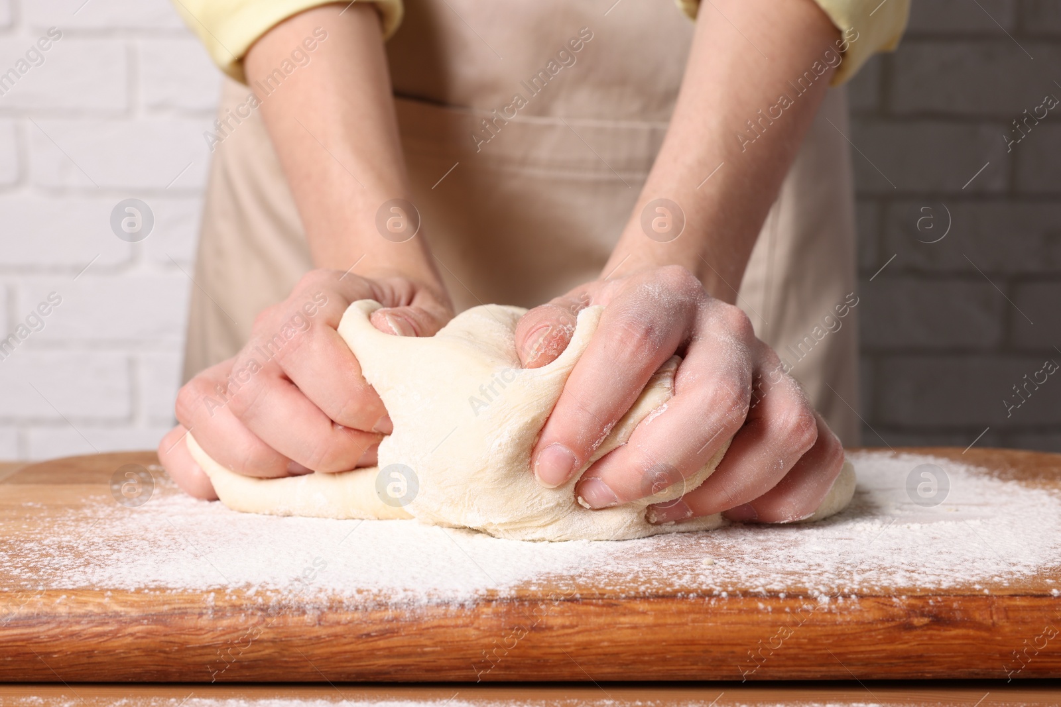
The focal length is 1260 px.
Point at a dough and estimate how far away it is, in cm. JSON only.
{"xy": [473, 438], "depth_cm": 55.3}
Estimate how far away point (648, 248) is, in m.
0.64
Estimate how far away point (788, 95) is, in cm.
67.9
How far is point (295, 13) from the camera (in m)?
0.72
